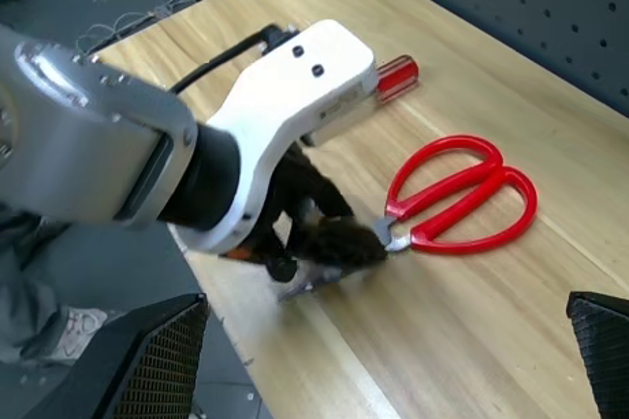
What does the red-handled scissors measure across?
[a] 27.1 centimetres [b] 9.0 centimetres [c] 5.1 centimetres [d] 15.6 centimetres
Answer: b
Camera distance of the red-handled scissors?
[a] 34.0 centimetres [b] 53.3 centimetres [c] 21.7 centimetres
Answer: a
